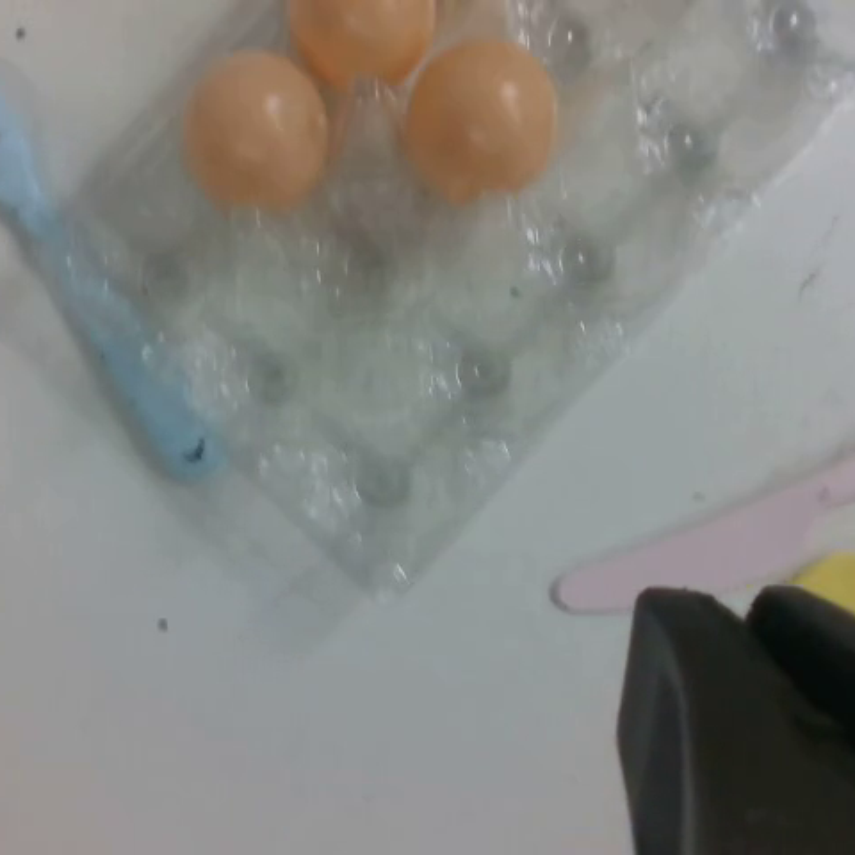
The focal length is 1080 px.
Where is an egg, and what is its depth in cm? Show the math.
Pixel: (257, 130)
Edges: (256, 50), (256, 205)
Span in pixels = 205 - 50 = 155 px
Actual span ~ 4.6 cm
Depth = focal length * actual span / span in pixels = 1080 * 4.6 / 155 = 32.1 cm
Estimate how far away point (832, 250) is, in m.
0.35
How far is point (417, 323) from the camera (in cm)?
36.0
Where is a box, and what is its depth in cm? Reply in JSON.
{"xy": [462, 357], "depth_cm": 36.0}
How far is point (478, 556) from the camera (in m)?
0.36
